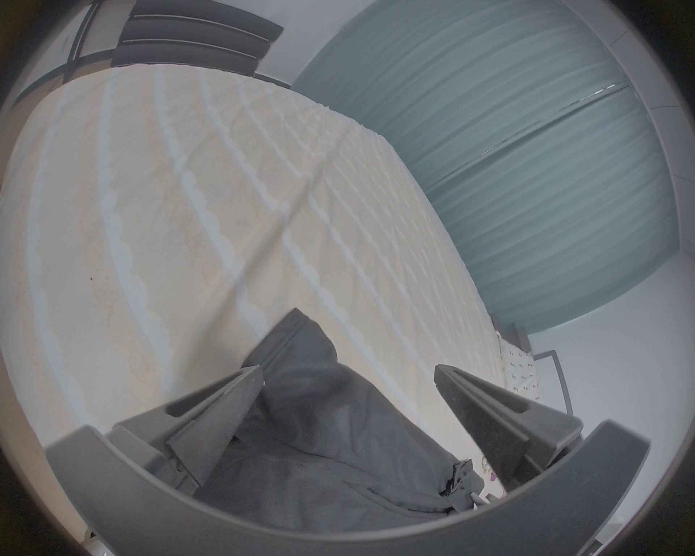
Relative to the camera, pixel (196, 196) sits at a depth of 5.3 inches.
Relative to the camera, pixel (381, 302) sits at a depth of 10.6 inches.
Relative to the camera, pixel (236, 160) sits at a depth of 7.2 inches.
Relative to the camera, pixel (497, 367) sits at a depth of 33.5 inches.
Relative to the camera, pixel (447, 193) sits at a depth of 51.2 inches.
Relative to the camera, pixel (310, 371) sits at a depth of 6.0 inches.
